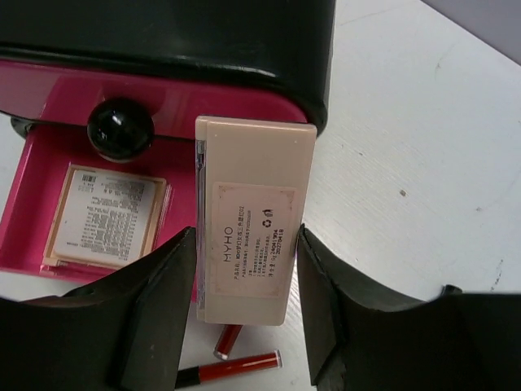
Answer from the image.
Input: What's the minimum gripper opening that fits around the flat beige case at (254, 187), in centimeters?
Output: Close to 4.4 centimeters.
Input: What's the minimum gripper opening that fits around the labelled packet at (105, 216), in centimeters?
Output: Close to 6.9 centimeters.
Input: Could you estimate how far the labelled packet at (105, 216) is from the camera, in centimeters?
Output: Its depth is about 21.4 centimeters.
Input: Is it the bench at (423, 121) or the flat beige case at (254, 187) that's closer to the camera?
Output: The flat beige case is closer.
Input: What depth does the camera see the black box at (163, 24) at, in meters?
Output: Roughly 0.133 meters from the viewpoint.
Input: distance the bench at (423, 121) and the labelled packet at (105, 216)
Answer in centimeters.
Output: Roughly 31.3 centimeters in a straight line.
